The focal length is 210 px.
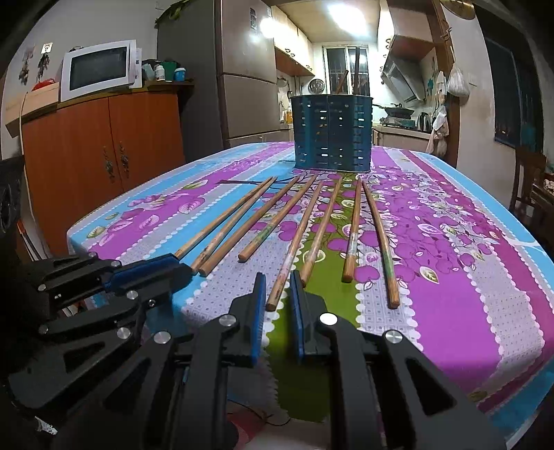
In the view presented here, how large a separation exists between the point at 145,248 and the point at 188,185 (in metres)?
0.210

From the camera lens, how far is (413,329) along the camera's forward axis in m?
0.089

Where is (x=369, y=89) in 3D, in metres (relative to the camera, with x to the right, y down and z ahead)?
(1.537, -2.348, 2.776)

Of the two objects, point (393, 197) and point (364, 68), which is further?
point (364, 68)

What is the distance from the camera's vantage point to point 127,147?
697mm

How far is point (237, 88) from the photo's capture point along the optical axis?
91.2 centimetres

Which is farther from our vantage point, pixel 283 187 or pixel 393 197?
pixel 283 187

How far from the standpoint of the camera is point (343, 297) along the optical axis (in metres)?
0.119

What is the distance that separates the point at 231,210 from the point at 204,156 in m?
0.993

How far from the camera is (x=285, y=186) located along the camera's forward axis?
0.954ft

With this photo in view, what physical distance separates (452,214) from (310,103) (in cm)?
28.2

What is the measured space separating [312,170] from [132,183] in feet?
2.671

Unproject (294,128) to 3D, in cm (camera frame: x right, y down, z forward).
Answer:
(3.1, -18.8, 36.5)

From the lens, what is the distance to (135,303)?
0.088 meters

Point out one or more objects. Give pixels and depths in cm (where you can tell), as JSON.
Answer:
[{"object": "orange cabinet", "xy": [100, 152]}, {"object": "microwave", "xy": [98, 69]}, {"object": "fridge", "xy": [242, 72], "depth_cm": 90.6}, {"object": "dark blue slotted utensil holder", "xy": [332, 133], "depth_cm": 33.2}]

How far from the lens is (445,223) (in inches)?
7.16

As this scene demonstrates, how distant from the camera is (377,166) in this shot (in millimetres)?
398
